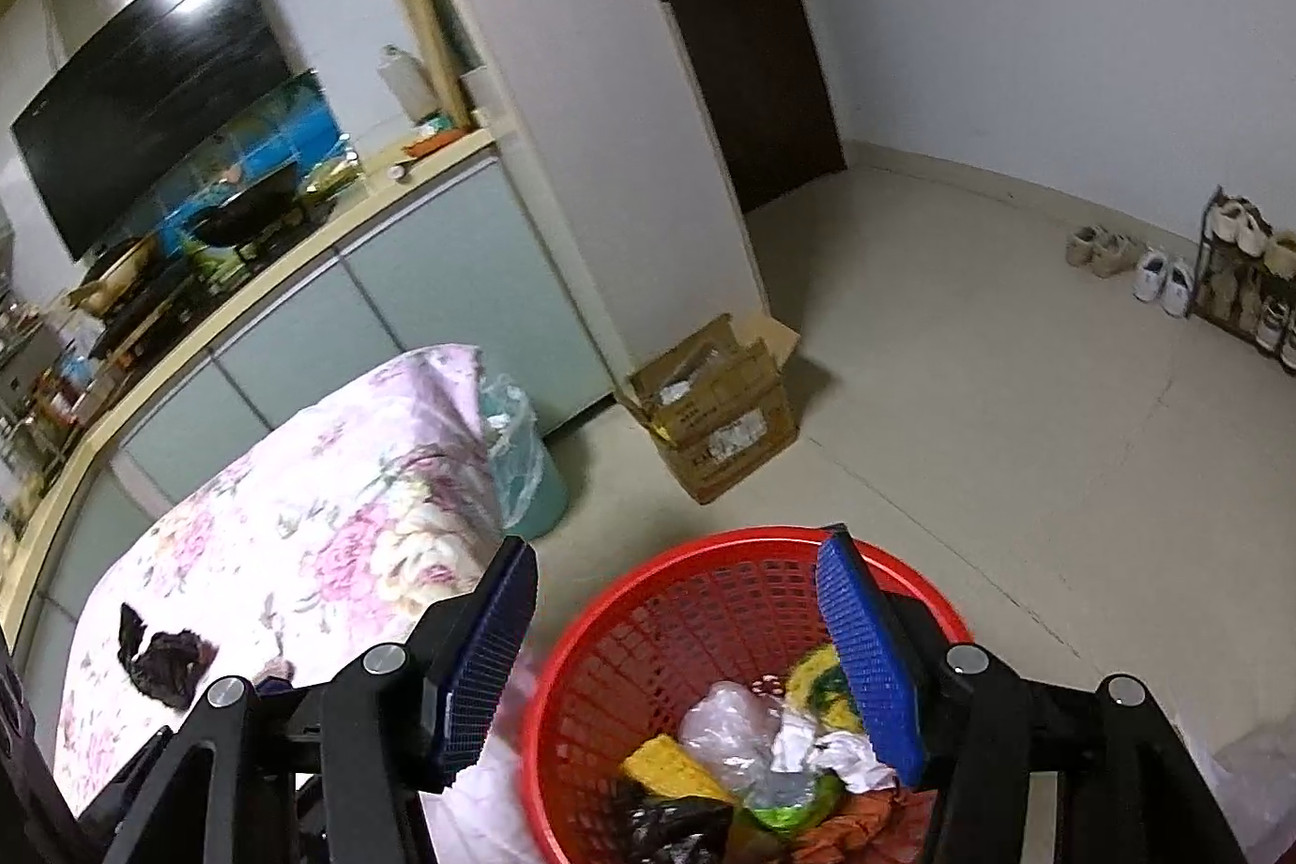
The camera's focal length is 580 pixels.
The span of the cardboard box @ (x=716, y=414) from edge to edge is 12.5 inches.
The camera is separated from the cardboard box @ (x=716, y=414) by 41.9 inches.
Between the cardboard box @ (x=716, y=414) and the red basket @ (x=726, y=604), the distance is 30.4 inches.
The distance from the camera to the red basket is 11.8 inches.
